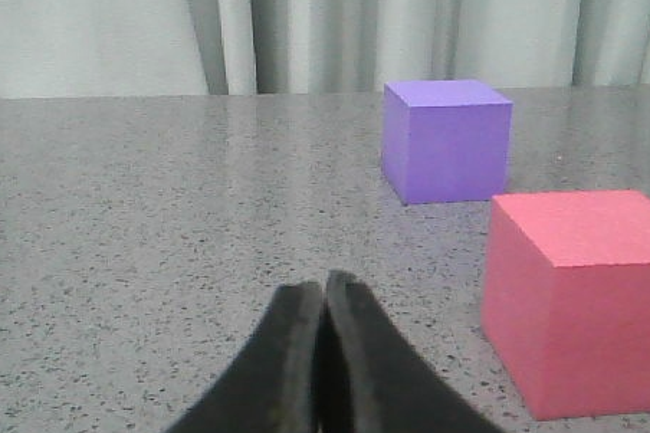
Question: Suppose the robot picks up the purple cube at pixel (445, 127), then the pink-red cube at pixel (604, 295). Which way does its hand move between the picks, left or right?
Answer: right

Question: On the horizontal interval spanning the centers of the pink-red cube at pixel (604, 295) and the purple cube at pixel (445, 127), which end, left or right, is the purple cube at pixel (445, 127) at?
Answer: left

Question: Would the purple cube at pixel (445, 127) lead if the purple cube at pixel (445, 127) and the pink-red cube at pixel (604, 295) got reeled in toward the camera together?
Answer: no

